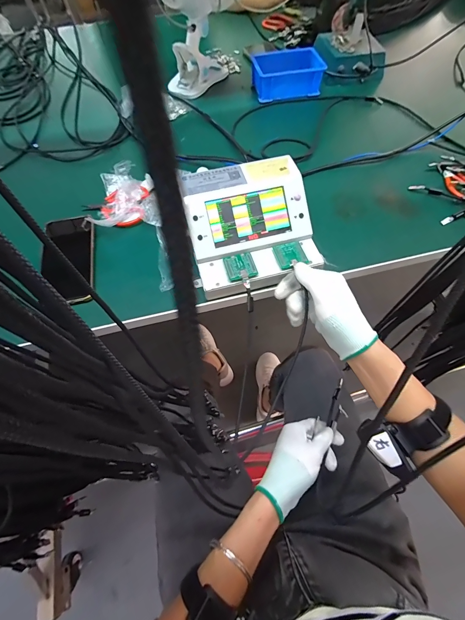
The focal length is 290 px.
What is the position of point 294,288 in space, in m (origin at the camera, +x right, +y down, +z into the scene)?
(0.081, -0.029, 0.380)

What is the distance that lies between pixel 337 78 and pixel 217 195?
505mm

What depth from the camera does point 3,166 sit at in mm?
539

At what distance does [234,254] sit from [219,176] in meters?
0.111

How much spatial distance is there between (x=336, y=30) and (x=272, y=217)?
623 millimetres

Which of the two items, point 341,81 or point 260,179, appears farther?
point 341,81

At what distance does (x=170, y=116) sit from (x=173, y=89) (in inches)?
4.16

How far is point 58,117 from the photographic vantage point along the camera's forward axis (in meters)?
0.607

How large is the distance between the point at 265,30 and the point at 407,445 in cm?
103.0

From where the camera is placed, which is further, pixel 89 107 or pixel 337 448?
pixel 89 107

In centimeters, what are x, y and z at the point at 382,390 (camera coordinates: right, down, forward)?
(17.5, 9.4, 33.6)

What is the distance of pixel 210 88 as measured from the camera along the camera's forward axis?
67.6 cm

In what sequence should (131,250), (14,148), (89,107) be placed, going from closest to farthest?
(131,250), (14,148), (89,107)

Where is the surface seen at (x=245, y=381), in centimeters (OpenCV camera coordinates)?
(5.3, 28.5, 115.4)

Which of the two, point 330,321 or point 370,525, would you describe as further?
point 370,525

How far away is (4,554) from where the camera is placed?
1.353 ft

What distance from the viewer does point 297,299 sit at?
0.377m

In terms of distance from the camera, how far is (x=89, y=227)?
0.441 meters

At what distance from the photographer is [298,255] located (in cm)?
39.8

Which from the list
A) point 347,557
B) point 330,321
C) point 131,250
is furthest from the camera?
point 131,250

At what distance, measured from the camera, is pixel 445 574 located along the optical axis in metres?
0.523

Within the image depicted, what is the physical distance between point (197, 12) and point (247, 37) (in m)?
0.289

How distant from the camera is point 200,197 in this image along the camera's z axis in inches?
15.15
